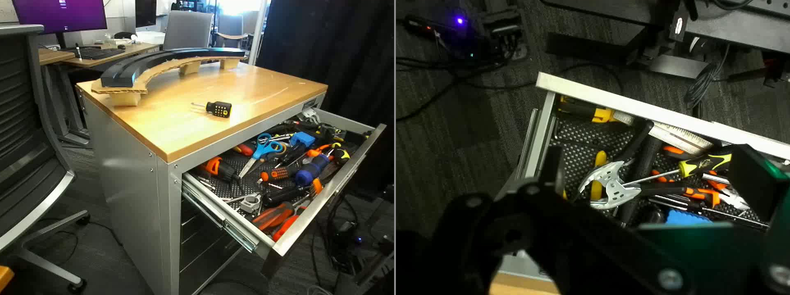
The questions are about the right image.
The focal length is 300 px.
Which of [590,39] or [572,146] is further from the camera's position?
[590,39]

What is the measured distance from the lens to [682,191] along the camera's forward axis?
462 millimetres

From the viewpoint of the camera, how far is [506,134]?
1261 mm

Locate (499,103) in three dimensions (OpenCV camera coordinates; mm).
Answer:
(-382, -181, 1252)

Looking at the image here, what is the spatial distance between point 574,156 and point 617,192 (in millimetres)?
86

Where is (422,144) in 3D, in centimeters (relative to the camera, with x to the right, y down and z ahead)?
(-68.6, -1.4, 123.8)

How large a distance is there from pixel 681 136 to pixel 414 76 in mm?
1181

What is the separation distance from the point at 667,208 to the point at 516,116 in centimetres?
91.8

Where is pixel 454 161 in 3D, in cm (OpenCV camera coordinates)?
(-56.3, 5.6, 125.4)

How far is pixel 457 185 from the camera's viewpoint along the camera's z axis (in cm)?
126.4

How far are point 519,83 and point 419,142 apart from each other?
467 mm

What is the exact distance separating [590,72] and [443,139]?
0.663m

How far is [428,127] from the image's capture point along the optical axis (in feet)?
4.055

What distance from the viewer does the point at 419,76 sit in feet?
4.031

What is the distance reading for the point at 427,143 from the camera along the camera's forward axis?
1.239m

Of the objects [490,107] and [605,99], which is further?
[490,107]

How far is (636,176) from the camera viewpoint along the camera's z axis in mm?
451

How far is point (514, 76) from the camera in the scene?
1250 mm

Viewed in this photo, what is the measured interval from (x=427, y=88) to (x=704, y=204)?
117.2 cm

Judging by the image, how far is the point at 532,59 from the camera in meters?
1.250
